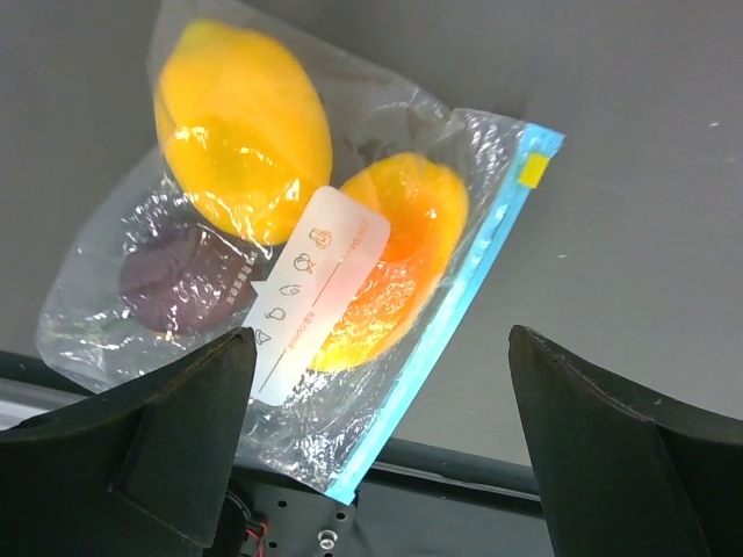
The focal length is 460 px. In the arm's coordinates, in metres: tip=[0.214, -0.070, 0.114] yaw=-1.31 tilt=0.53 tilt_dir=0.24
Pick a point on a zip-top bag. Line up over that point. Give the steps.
Zip-top bag: pixel (314, 290)
Spot straight below the gripper: (379, 289)
Offset right in the picture ≈ -0.028 m
Offset up in the picture ≈ 0.000 m
Picture right, in the arm's axes = (cos(yaw), sin(yaw)) = (cos(-1.31), sin(-1.31)) = (0.258, -0.966)
Picture up, in the arm's axes = (-sin(yaw), cos(yaw)) = (0.966, 0.258)
Move = offset right × picture right + offset up × picture up = -0.028 × (0.258, -0.966) + 0.000 × (0.966, 0.258) = (-0.007, 0.027) m
New position = tip + move = (0.214, -0.070) + (-0.007, 0.027) = (0.207, -0.043) m
Length of the move = √((-0.007)² + 0.027²) = 0.028 m
Lined up already (within 0.02 m)? 0.028 ≥ 0.02, so no
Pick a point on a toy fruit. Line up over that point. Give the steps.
Toy fruit: pixel (244, 128)
Spot straight below the gripper: (379, 289)
Offset right in the picture ≈ -0.049 m
Offset up in the picture ≈ 0.065 m
Picture right, in the arm's axes = (cos(yaw), sin(yaw)) = (cos(-1.31), sin(-1.31)) = (0.258, -0.966)
Picture up, in the arm's axes = (-sin(yaw), cos(yaw)) = (0.966, 0.258)
Move = offset right × picture right + offset up × picture up = -0.049 × (0.258, -0.966) + 0.065 × (0.966, 0.258) = (0.050, 0.064) m
New position = tip + move = (0.214, -0.070) + (0.050, 0.064) = (0.264, -0.006) m
Length of the move = √(0.050² + 0.064²) = 0.081 m
Lined up already (within 0.02 m)? 0.081 ≥ 0.02, so no
